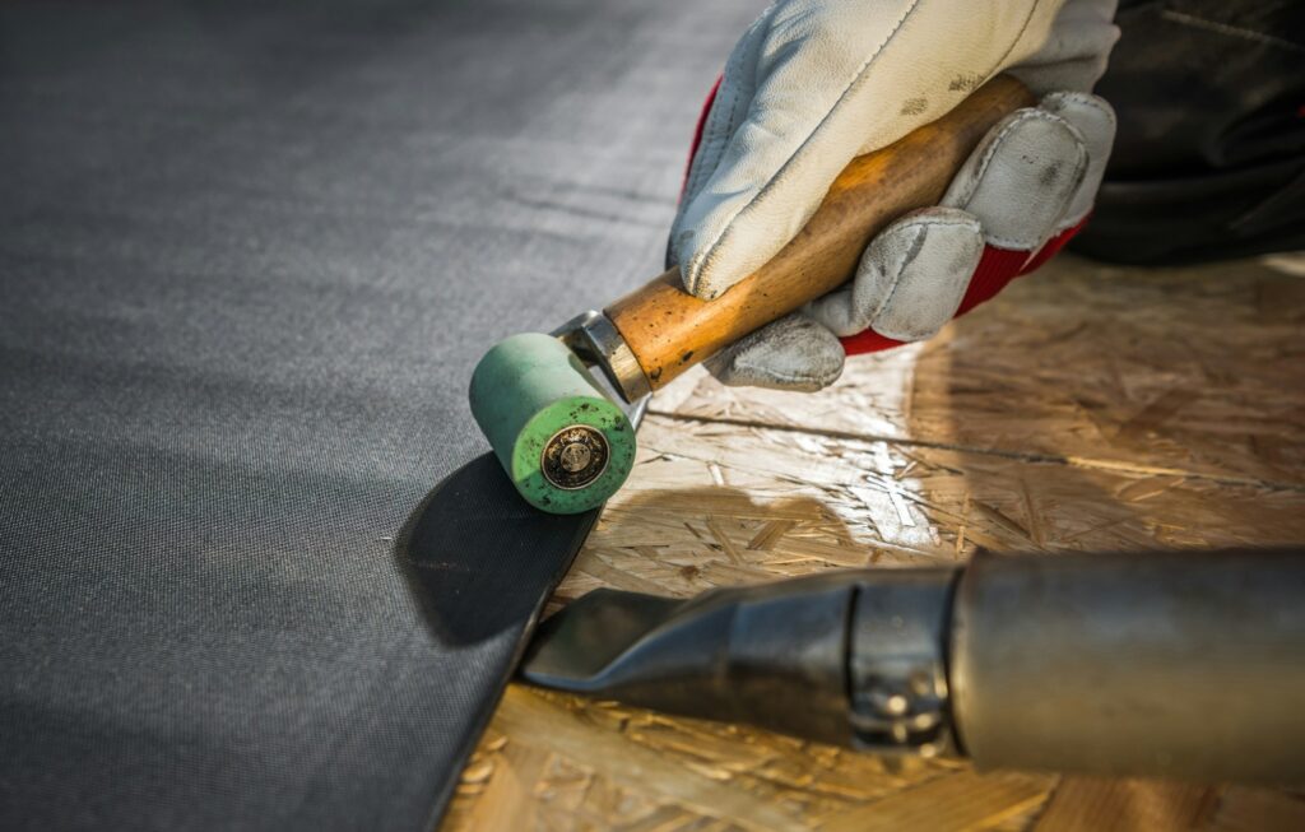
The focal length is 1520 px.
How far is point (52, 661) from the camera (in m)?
0.365
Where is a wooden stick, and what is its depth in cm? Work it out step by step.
Position in the image: (814, 247)
Endpoints: (639, 362), (1026, 92)
Size in pixels = sqrt((1026 - 639)^2 + (362 - 92)^2) = 472 px
Real size: about 12.5 cm
Depth = focal length * real size / size in pixels = 1520 * 12.5 / 472 = 40.3 cm
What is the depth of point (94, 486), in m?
0.422
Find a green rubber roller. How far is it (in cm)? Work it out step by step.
Position in the image: (687, 326)
Endpoints: (498, 459), (1027, 92)
Size in pixels = sqrt((1027 - 498)^2 + (459 - 92)^2) = 644 px
Real size: about 16.9 cm
Depth = focal length * real size / size in pixels = 1520 * 16.9 / 644 = 39.9 cm
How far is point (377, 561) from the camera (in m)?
0.393
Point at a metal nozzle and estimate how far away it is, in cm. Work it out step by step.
Position in the image: (767, 656)
Endpoints: (533, 649), (943, 668)
Size in pixels = sqrt((943 - 533)^2 + (668 - 649)^2) = 410 px
Real size: about 9.2 cm
Depth = focal length * real size / size in pixels = 1520 * 9.2 / 410 = 34.1 cm
